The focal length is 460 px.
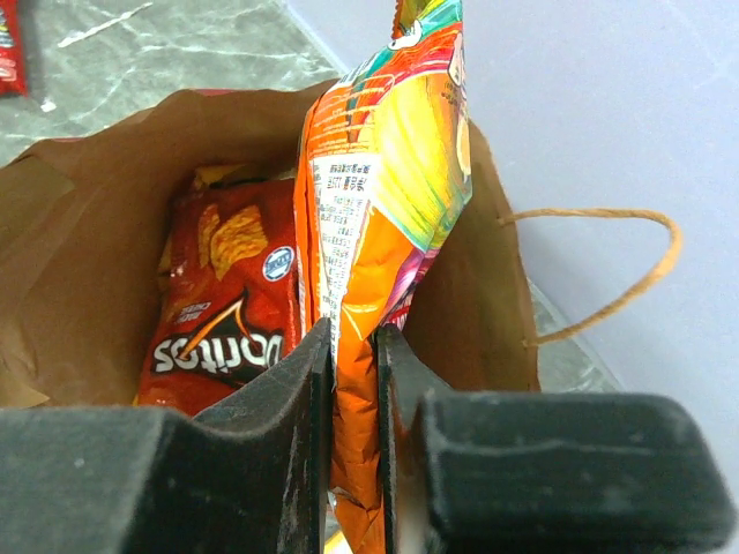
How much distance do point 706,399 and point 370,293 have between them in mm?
543

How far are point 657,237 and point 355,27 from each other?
14.57 inches

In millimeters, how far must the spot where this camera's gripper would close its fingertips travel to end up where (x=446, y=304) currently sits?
200

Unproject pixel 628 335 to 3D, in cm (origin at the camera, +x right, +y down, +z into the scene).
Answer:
(29.0, 7.1, 52.2)

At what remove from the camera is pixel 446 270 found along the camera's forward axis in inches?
13.32

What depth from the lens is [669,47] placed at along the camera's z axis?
29.8 cm

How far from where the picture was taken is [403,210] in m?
0.108

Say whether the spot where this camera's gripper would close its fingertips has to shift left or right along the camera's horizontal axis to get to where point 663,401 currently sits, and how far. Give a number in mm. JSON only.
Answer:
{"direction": "right", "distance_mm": 25}

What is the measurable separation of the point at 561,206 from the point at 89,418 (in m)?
0.485

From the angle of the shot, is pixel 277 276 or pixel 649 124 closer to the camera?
pixel 277 276

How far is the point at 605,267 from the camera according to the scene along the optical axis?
1.571ft

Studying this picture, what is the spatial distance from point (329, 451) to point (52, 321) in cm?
25.8

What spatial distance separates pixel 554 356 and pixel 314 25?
49.0 cm

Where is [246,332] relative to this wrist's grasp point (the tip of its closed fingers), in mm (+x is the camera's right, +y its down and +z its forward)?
(-85, 23, 154)

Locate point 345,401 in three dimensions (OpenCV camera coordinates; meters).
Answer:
(-0.008, 0.032, 0.115)

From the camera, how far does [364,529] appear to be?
12.3 centimetres

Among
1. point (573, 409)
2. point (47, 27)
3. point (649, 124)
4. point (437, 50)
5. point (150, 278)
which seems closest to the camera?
point (573, 409)

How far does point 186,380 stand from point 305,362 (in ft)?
0.872

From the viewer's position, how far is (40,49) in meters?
0.438

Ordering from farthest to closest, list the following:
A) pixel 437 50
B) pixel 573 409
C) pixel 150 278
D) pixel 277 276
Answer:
pixel 150 278 > pixel 277 276 > pixel 437 50 > pixel 573 409

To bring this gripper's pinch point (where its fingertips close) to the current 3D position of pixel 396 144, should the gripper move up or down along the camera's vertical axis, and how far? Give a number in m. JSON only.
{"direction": "up", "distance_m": 0.047}

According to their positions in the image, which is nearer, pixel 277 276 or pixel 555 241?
pixel 277 276

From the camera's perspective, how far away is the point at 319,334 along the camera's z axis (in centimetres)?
12.4

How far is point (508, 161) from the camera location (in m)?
0.471

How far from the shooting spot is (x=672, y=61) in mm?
302

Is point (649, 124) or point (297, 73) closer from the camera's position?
point (649, 124)

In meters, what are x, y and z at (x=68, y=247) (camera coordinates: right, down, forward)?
(-0.198, -0.017, 0.287)
